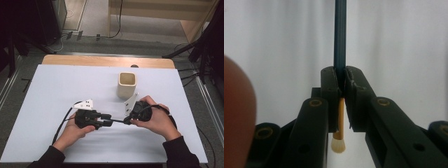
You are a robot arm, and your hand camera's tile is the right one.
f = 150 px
* **the thin brush near (x=340, y=38) z distance from camera:** 10.1 centimetres.
* **which nearer point (x=266, y=131) vs point (x=388, y=56):** Point (x=266, y=131).
* **farther of point (x=384, y=118) and point (x=390, y=36):** Point (x=390, y=36).
* **est. distance the thin brush near (x=340, y=38) to point (x=384, y=118):** 6.0 centimetres.
* **point (x=418, y=68) camera distance:** 18.0 centimetres.
* **point (x=278, y=87) depth value:** 17.0 centimetres.
